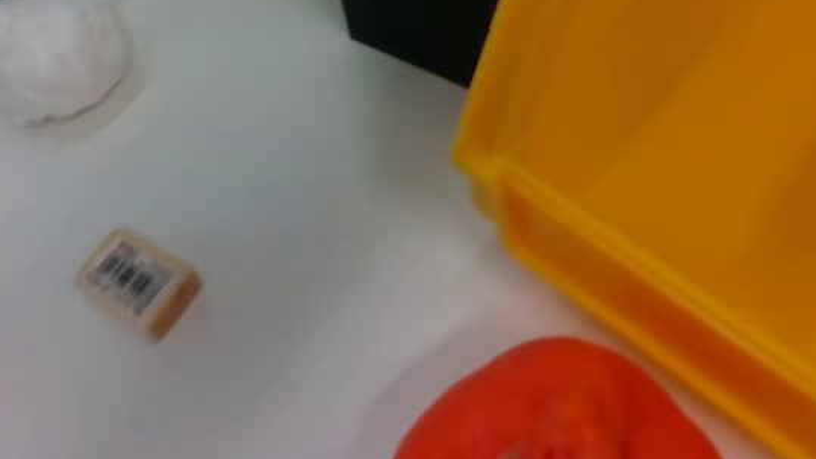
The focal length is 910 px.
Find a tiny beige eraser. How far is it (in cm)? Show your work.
Location: (130, 276)
Opposite edges: (94, 254), (184, 310)
Span in the image = sqrt((184 - 94)^2 + (310 - 254)^2) = 106 px
Physical span ≈ 3.4 cm
Depth = focal length * physical span / span in the image = 910 * 3.4 / 106 = 29.2 cm
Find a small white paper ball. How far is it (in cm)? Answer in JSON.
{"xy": [53, 52], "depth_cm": 30.6}
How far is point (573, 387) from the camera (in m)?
0.200
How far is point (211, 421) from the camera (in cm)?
26.4
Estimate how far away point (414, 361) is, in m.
0.266
